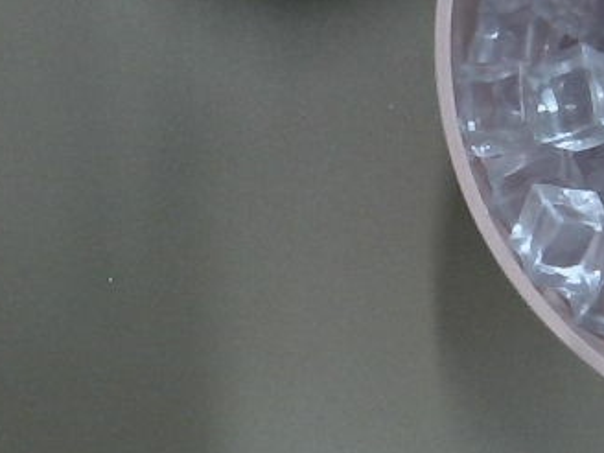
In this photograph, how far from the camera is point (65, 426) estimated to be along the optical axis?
30.4cm

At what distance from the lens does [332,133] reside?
0.991 feet

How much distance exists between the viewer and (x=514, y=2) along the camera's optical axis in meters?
0.241

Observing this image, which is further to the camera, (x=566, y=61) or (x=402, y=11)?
(x=402, y=11)

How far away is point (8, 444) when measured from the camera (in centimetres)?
30.5

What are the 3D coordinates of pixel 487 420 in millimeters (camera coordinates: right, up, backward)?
(65, -68, -297)

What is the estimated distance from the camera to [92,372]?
304 millimetres

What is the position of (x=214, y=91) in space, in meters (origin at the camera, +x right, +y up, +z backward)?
(-0.031, 0.048, -0.304)

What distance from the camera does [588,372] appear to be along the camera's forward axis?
0.297 meters

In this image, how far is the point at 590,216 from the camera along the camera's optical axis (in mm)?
229

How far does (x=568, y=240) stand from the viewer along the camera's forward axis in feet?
0.739

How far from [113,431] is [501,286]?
14.7 centimetres

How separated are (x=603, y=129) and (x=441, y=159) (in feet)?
0.242

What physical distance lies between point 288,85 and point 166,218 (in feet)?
0.210

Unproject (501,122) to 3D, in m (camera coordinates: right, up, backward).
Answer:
(0.056, 0.029, -0.238)

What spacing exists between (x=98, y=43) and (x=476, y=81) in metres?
0.142

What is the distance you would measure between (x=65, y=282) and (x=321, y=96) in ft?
0.369

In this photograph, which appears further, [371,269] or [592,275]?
[371,269]

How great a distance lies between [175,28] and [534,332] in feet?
0.547

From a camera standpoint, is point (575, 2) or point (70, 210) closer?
point (575, 2)

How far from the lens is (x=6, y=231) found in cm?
30.7
